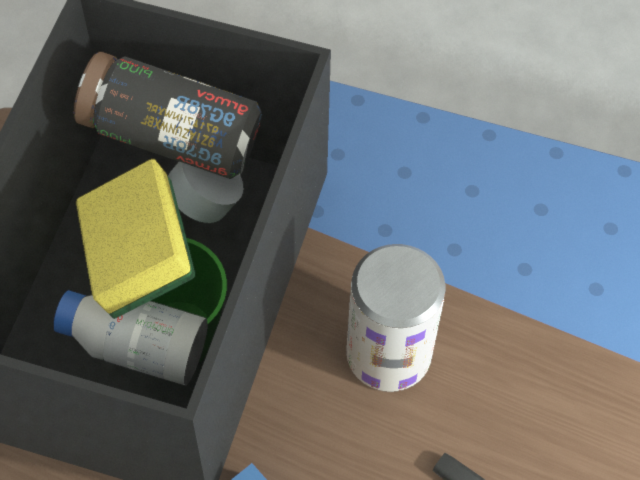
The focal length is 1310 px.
Input: How far is the cylinder at 204,192 from me, looking through this camera? No need to be exact. Spell it out.
Output: Nine hundred seventy millimetres
Input: Please compute the straight-line distance between the sponge at 134,239 and the can at 394,316. No need to be exact. Spell it out.
Output: One hundred eighty-five millimetres
Input: What depth does the camera see the spot at pixel 210,398 at? No need to be exact. Spell it out.
Output: Eight hundred fifty millimetres
Input: Between the cylinder at 204,192 and the bottle at 136,336, how far is it? No need to be exact. Spell it out.
Output: One hundred thirty-eight millimetres
Input: Looking at this photo, what's the depth of the sponge at 134,239? No need to be exact. Spell it out.
Output: Eight hundred eighty-two millimetres
Input: Need depth of the can at 394,316 from the camera. No need to be exact. Spell it out.
Output: Nine hundred one millimetres
Input: For the log: distance between the spot at pixel 559,310 and the spot at pixel 270,165? No need to be exact. Spell it out.
Output: Two hundred sixty-seven millimetres
Input: Depth estimate for the bottle at 136,336, please. No need to be exact. Spell it out.
Output: Eight hundred eighty-four millimetres
